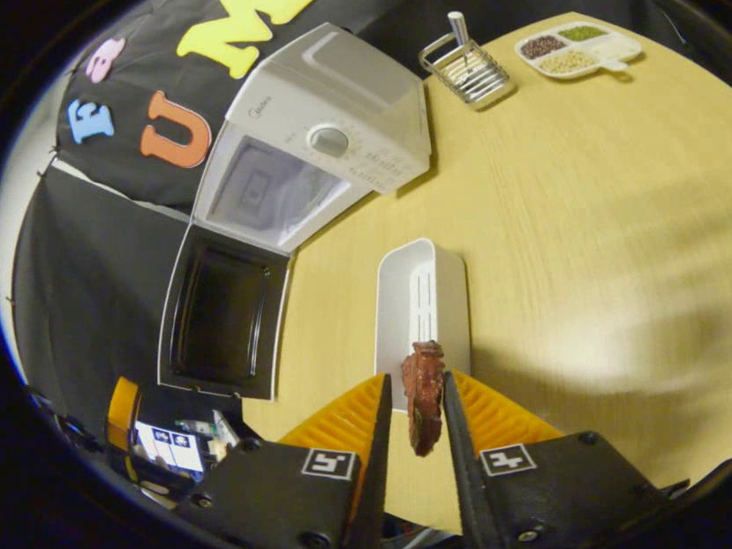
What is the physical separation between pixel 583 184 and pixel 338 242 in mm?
364

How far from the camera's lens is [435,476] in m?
0.179

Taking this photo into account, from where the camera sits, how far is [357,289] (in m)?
0.370

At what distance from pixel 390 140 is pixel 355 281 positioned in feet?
0.677

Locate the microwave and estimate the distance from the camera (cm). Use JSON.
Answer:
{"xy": [318, 143], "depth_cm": 25.7}

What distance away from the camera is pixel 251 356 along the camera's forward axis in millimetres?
489

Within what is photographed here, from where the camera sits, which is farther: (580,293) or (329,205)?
(329,205)

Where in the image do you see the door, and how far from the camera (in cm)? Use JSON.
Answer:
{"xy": [225, 315], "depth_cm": 48.7}

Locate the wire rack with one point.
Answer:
(468, 72)

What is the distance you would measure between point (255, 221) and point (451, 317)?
45.8cm

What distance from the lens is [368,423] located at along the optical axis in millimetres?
97

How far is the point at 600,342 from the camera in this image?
127 millimetres

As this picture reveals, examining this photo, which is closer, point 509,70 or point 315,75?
point 315,75

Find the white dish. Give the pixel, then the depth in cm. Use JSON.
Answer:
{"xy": [421, 302], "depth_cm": 25.3}

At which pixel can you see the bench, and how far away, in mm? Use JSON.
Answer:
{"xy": [631, 231], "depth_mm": 124}

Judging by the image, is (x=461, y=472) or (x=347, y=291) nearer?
(x=461, y=472)

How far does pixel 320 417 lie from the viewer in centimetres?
10.1

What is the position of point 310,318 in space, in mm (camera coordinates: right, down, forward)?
(-92, 81, 455)

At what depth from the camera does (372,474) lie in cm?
6.6

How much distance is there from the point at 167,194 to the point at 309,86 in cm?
114.8

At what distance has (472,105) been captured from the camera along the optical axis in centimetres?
27.8

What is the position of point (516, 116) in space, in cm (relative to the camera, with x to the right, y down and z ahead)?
(15.9, -19.8, 23.4)
